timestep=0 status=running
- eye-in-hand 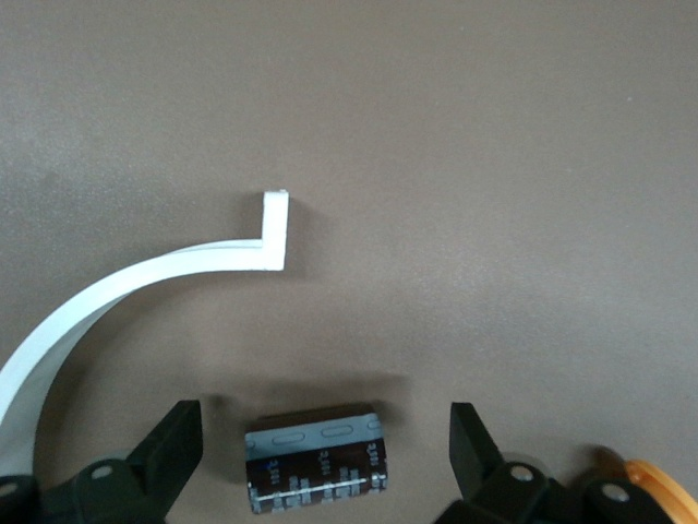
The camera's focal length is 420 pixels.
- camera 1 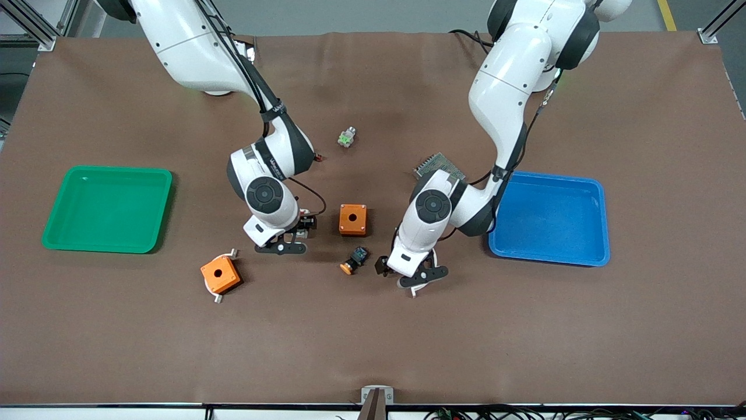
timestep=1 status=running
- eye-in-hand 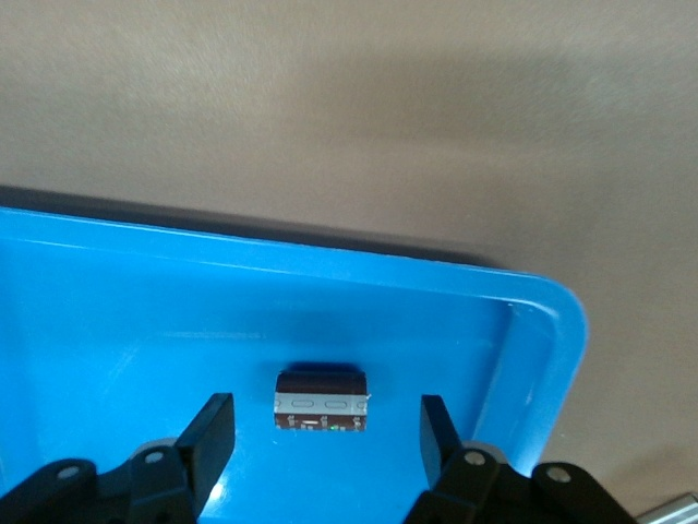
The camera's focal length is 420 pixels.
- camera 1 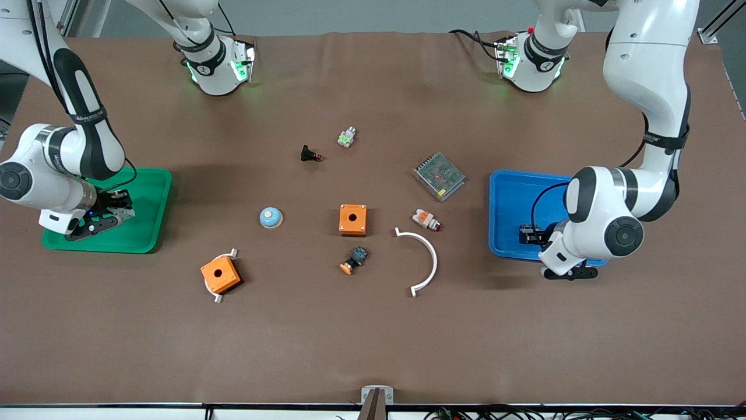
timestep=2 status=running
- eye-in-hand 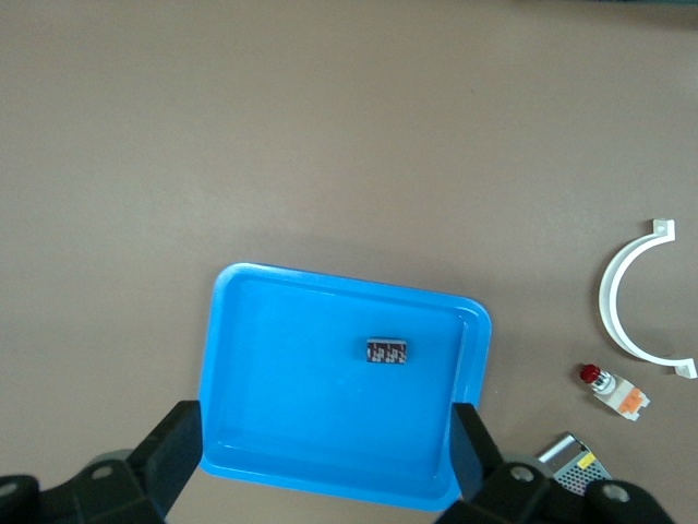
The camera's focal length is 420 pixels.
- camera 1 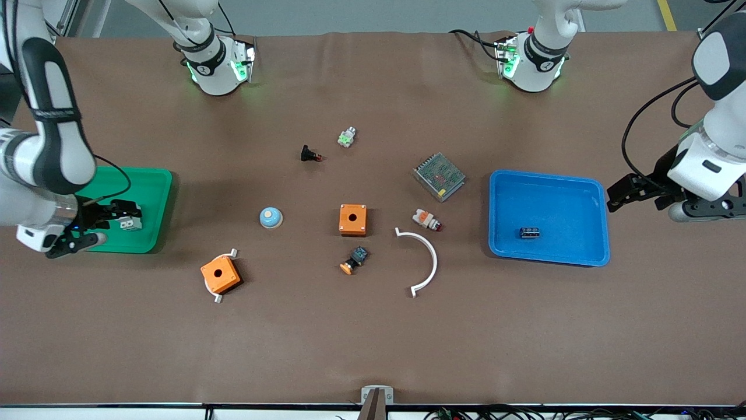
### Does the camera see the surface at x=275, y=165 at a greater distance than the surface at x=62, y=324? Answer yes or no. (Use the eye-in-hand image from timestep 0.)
yes

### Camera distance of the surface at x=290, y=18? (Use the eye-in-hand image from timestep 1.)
That's 169 mm.

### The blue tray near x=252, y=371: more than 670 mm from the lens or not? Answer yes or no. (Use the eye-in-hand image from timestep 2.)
no

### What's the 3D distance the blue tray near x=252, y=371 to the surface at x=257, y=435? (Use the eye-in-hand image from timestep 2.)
82 mm

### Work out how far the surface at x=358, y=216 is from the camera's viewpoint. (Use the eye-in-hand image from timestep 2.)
Approximately 528 mm.

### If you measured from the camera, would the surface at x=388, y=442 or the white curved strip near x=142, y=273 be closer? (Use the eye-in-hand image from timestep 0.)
The white curved strip near x=142, y=273 is closest.

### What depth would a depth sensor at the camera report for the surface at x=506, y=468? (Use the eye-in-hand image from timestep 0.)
I'd estimate 108 mm.

